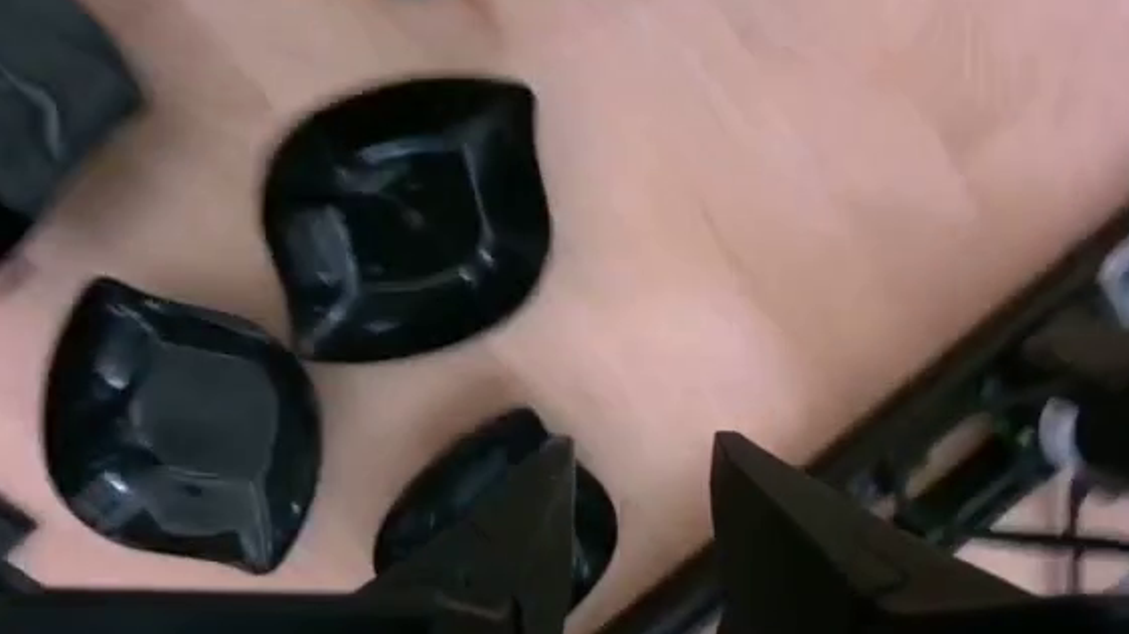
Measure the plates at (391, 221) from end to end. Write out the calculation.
True size ≈ 8.2 cm
Edges: (266, 239), (543, 200)
Size in the image = √((543 − 266)² + (239 − 200)²) = 280 px
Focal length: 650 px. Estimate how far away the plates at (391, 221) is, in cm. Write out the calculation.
Depth = focal length × true size / size in the image = 650 × 8.2 / 280 = 19.0 cm
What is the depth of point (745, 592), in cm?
8.8
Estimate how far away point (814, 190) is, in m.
0.242
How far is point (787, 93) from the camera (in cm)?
23.1
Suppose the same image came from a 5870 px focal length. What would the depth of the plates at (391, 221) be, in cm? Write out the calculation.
Depth = focal length × true size / size in the image = 5870 × 8.2 / 280 = 171.9 cm
